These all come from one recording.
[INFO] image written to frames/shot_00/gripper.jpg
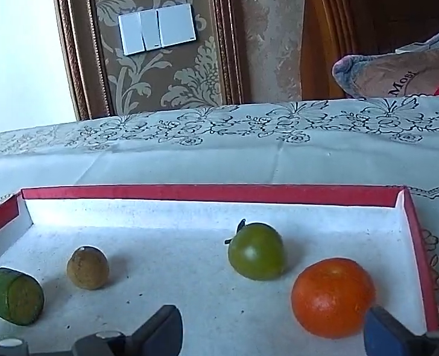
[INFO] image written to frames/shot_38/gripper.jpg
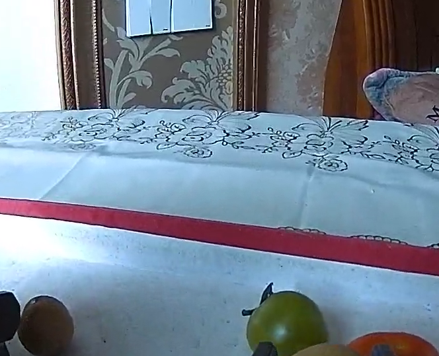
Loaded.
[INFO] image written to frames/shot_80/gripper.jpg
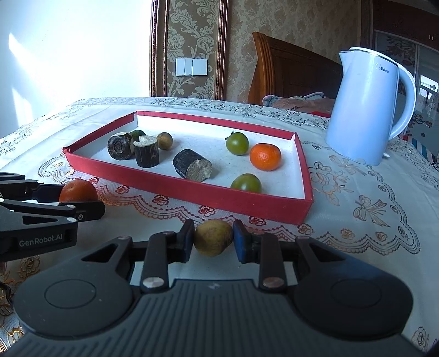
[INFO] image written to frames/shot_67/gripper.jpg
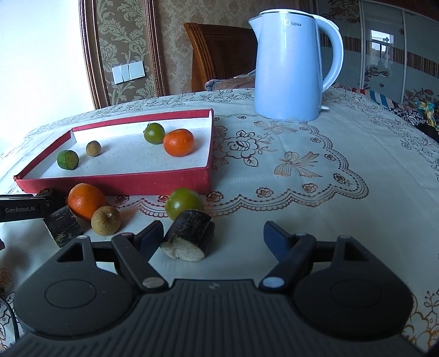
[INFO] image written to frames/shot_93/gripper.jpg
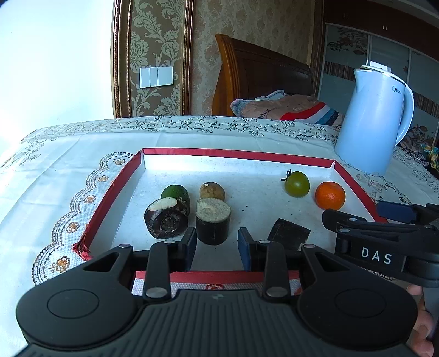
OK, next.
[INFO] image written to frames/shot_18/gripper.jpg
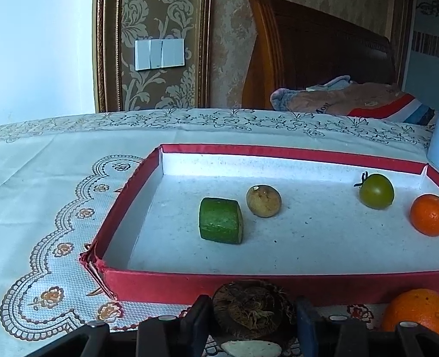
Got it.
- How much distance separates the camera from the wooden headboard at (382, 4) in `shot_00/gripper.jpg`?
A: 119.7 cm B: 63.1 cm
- A: 119.7 cm
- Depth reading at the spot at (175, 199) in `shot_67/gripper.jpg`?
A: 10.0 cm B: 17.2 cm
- B: 17.2 cm
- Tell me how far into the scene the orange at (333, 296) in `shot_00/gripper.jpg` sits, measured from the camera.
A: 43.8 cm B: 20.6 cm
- B: 20.6 cm
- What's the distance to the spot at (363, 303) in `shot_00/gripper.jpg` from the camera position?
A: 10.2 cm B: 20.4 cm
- B: 20.4 cm
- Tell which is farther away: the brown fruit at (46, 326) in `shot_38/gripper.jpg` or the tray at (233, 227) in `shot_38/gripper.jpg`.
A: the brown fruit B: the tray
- B: the tray
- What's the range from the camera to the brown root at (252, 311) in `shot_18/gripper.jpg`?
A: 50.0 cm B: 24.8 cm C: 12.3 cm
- C: 12.3 cm
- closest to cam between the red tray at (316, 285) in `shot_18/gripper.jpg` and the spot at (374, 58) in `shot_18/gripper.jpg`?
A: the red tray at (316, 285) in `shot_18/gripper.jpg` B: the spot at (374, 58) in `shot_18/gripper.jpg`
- A: the red tray at (316, 285) in `shot_18/gripper.jpg`
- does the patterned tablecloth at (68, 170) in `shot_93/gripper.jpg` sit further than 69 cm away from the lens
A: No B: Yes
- A: No
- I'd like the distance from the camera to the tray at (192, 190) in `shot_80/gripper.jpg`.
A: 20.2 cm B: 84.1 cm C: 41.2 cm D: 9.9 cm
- A: 20.2 cm
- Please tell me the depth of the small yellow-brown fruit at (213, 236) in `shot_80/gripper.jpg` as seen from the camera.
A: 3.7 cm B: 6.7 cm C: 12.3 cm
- C: 12.3 cm
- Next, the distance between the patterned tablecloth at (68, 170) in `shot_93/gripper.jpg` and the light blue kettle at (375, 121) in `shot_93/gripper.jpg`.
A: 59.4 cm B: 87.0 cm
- A: 59.4 cm
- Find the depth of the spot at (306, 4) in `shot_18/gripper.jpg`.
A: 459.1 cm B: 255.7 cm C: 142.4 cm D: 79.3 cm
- C: 142.4 cm
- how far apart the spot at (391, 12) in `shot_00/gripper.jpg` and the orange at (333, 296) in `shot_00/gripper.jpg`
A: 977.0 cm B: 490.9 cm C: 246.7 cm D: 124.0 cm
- D: 124.0 cm
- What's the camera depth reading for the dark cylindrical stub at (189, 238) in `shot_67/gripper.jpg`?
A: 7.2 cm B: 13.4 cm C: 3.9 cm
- B: 13.4 cm
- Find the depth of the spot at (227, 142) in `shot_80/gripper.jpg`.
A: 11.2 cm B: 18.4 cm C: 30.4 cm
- C: 30.4 cm
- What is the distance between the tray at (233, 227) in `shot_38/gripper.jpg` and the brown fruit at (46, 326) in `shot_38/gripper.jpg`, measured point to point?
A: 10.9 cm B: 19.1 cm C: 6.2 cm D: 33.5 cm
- A: 10.9 cm
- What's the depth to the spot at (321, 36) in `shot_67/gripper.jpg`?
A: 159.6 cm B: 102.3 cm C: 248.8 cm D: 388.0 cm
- C: 248.8 cm
